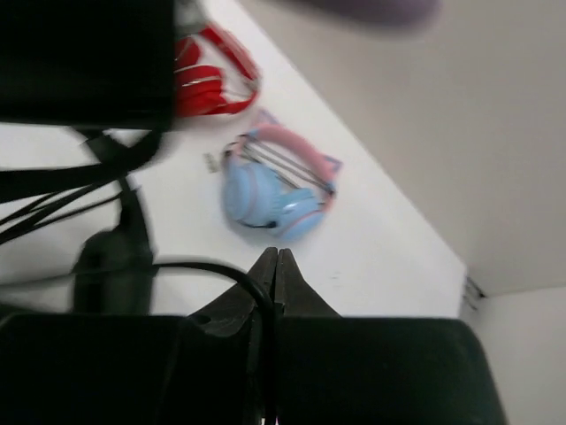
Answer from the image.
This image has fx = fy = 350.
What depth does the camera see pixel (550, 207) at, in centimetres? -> Close to 61.2 cm.
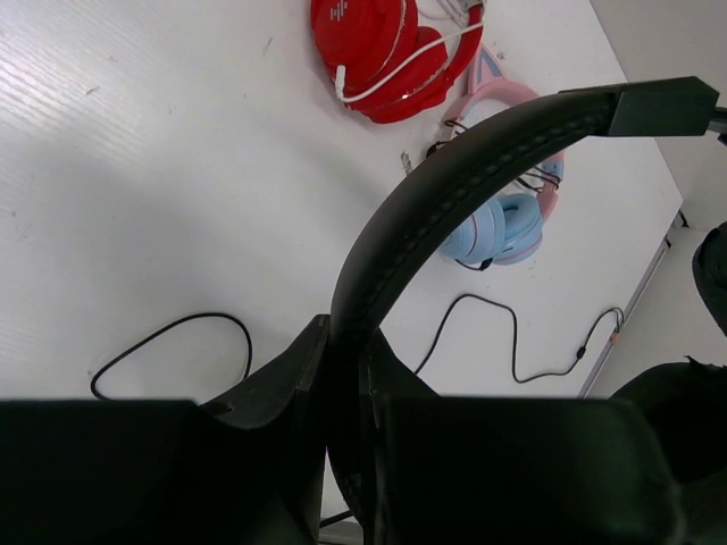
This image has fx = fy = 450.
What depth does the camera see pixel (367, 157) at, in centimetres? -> Close to 42.7 cm.
